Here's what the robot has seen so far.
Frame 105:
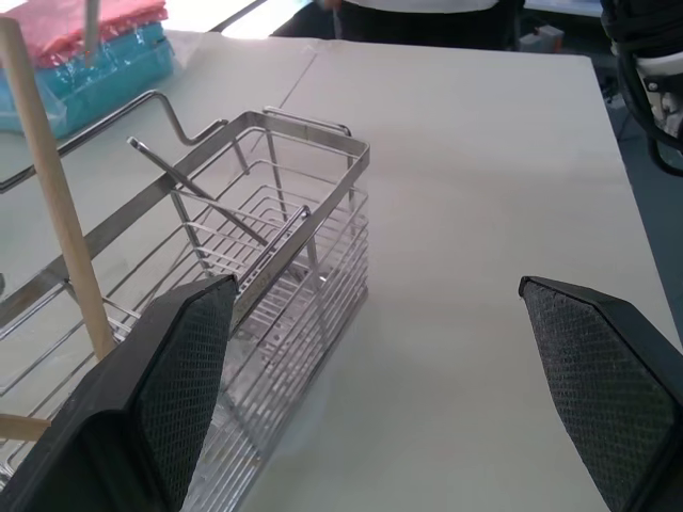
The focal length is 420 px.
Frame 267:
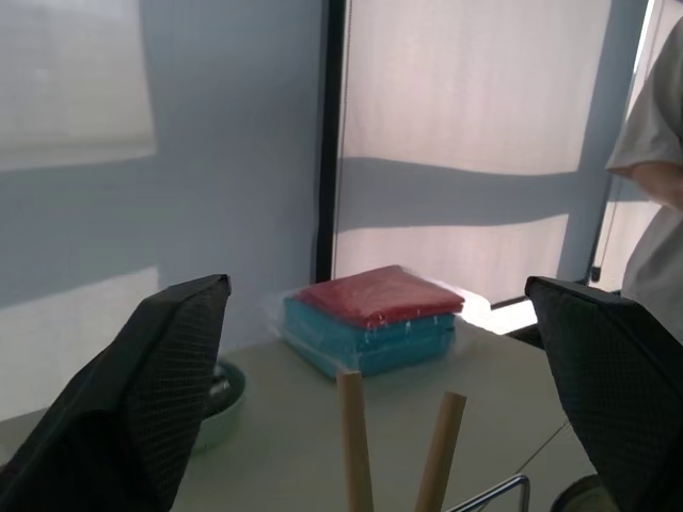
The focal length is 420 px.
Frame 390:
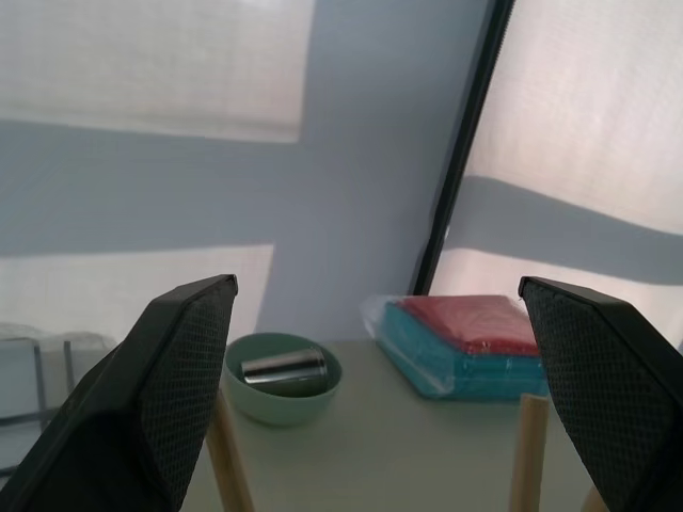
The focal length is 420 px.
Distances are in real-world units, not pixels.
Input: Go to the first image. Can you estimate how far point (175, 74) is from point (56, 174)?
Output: 52.2 cm
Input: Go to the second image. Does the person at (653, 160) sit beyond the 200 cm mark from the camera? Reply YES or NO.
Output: NO
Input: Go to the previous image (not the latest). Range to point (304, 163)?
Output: 88.2 cm
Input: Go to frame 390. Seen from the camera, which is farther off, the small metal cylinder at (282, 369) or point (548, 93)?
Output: point (548, 93)
